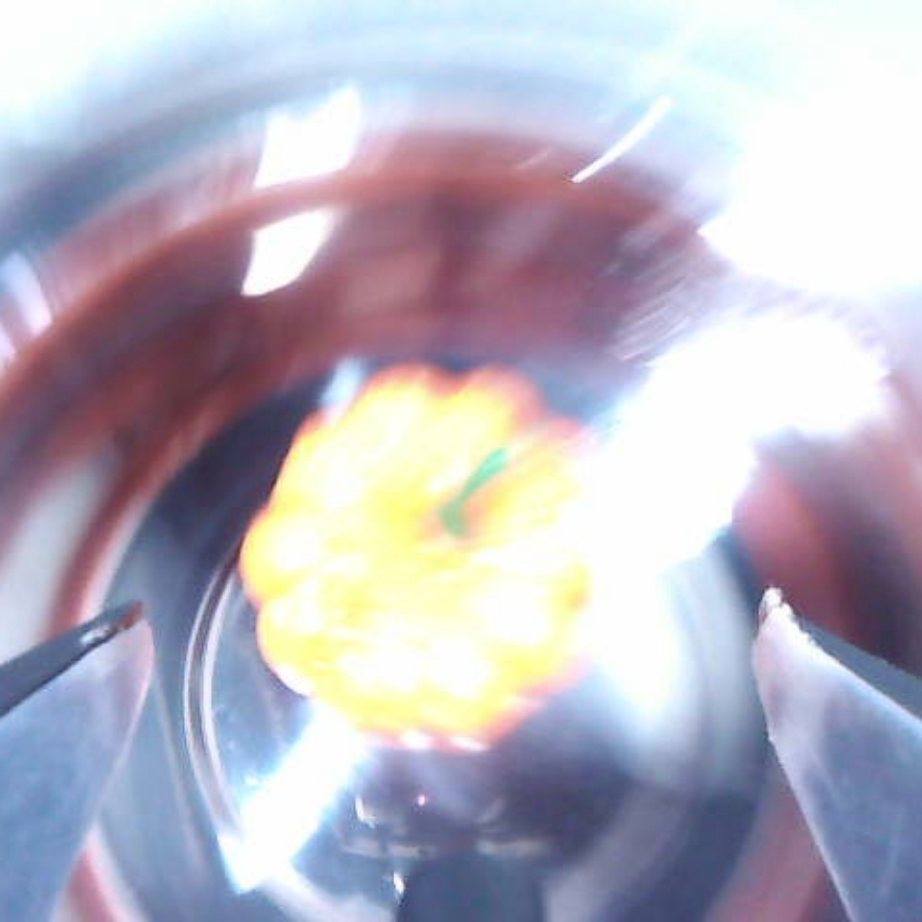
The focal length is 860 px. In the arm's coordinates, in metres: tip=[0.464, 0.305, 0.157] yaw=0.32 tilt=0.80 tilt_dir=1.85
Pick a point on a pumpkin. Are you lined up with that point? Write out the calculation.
Pumpkin: pixel (412, 558)
Going straight down, the gripper lands at: (443, 672)
Offset right in the image ≈ -0.007 m
Offset up in the image ≈ 0.022 m
Image right, in the arm's axes = (cos(yaw), sin(yaw)) = (cos(0.32), sin(0.32)) = (0.949, 0.315)
Image up, in the arm's axes = (-sin(yaw), cos(yaw)) = (-0.315, 0.949)
Move = offset right × image right + offset up × image up = -0.007 × (0.949, 0.315) + 0.022 × (-0.315, 0.949) = (-0.014, 0.019) m
Target = tip + move = (0.464, 0.305) + (-0.014, 0.019) = (0.450, 0.324) m
Distance to move = √((-0.014)² + 0.019²) = 0.024 m
Lined up (within 0.02 m)? 0.024 ≥ 0.02, so no
